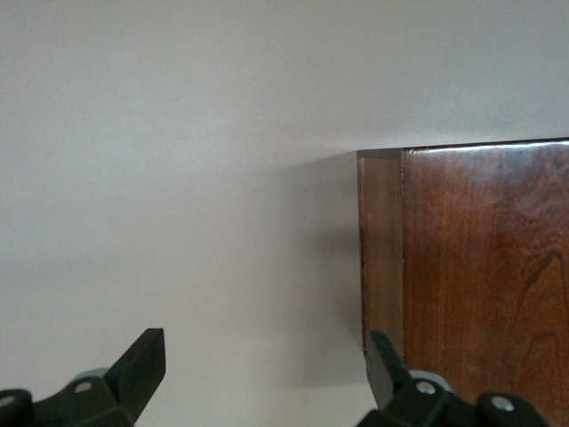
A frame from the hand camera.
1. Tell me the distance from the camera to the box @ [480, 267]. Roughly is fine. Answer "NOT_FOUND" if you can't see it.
35 centimetres.
